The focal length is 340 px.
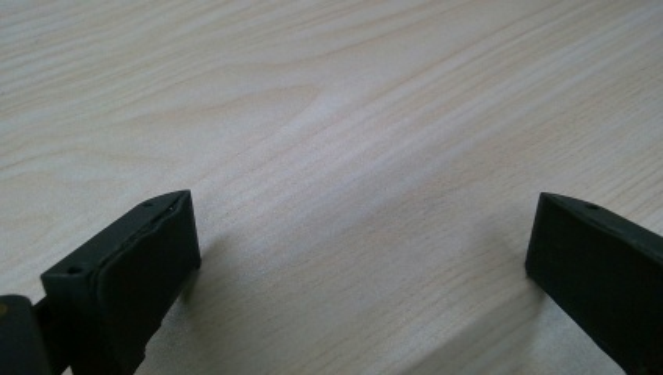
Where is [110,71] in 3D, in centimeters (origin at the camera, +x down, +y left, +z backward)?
(-4.5, 8.5, -13.0)

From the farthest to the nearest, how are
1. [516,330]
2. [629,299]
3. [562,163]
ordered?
1. [562,163]
2. [516,330]
3. [629,299]

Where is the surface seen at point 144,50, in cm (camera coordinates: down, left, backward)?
(-5.5, 7.4, -13.4)

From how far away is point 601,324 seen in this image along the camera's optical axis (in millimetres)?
67

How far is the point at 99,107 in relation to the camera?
12.2 cm

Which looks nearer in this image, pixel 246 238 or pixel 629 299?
pixel 629 299

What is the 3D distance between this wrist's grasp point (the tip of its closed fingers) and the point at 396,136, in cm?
2.8

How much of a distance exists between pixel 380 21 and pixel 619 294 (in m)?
0.123

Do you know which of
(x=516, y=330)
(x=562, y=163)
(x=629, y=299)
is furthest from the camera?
(x=562, y=163)

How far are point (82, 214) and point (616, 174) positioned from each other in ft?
0.555

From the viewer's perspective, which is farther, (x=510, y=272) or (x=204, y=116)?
(x=204, y=116)

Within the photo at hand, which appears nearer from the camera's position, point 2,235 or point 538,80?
point 2,235

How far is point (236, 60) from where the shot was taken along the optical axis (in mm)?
131

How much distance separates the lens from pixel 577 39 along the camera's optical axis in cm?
13.5

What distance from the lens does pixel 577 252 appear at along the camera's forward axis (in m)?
0.071

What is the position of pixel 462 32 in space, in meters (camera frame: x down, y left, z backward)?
(-0.063, -0.053, -0.137)

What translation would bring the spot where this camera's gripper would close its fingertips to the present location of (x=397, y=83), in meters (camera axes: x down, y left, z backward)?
(-0.046, -0.015, -0.012)

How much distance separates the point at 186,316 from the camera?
9.1 cm

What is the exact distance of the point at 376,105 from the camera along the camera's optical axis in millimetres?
121

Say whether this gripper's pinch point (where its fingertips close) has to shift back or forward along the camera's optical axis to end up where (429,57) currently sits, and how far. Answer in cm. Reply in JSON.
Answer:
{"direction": "forward", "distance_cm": 1.8}

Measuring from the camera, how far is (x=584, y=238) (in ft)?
0.226

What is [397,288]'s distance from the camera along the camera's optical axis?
94mm

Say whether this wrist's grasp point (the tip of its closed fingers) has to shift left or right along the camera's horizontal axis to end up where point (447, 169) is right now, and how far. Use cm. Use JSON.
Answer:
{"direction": "right", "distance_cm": 2.8}

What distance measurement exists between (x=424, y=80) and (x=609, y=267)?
85 millimetres

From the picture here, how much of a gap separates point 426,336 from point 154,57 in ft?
0.453

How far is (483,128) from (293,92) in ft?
0.224

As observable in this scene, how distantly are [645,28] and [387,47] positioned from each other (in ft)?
0.347
